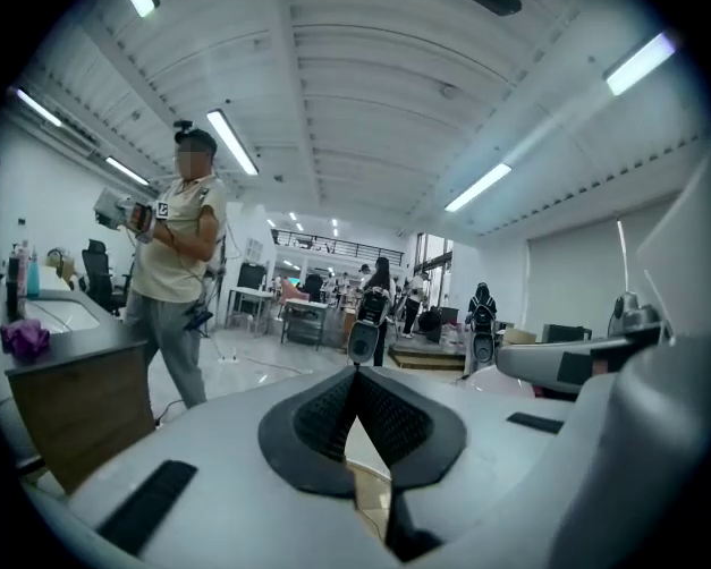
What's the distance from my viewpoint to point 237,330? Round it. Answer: About 2.6 metres
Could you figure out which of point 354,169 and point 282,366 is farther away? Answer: Point 354,169
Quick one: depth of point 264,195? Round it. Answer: About 2.9 metres
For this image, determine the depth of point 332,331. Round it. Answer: About 3.0 metres
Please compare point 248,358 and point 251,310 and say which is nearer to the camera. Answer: Point 248,358
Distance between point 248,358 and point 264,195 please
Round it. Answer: About 3.0 metres
